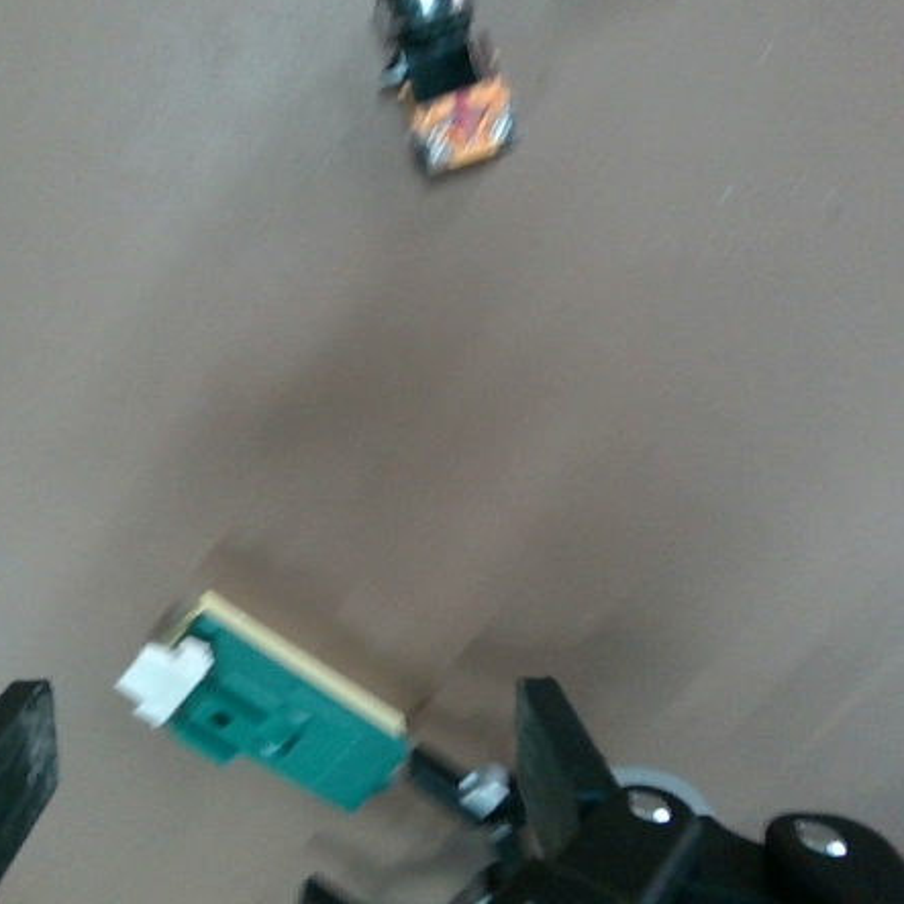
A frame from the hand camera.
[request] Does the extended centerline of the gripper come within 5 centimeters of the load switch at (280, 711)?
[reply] no
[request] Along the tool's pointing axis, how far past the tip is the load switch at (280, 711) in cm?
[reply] approx. 17.7 centimeters
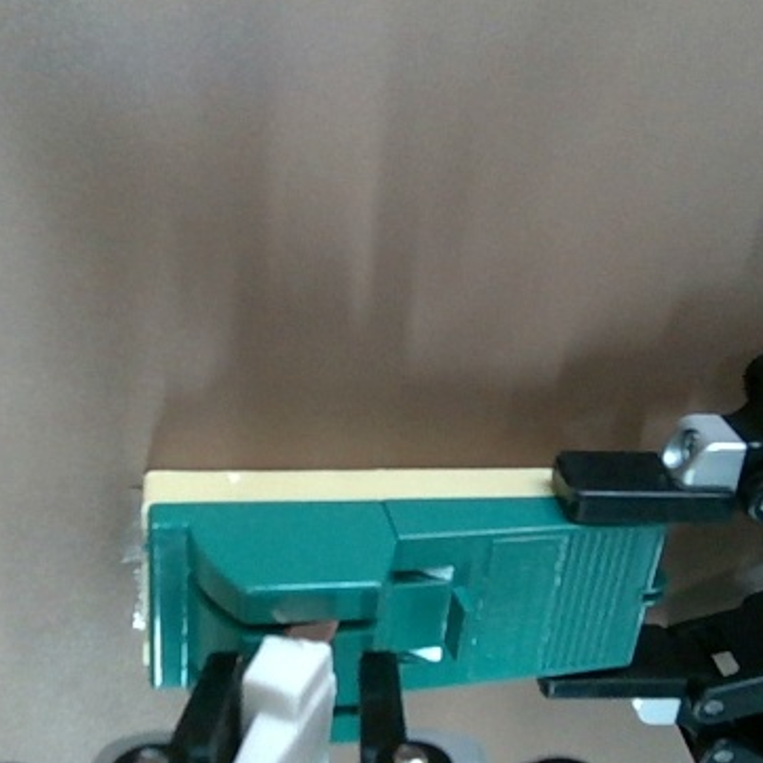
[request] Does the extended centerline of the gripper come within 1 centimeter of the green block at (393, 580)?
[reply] no
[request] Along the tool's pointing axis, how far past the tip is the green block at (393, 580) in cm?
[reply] approx. 1.4 centimeters
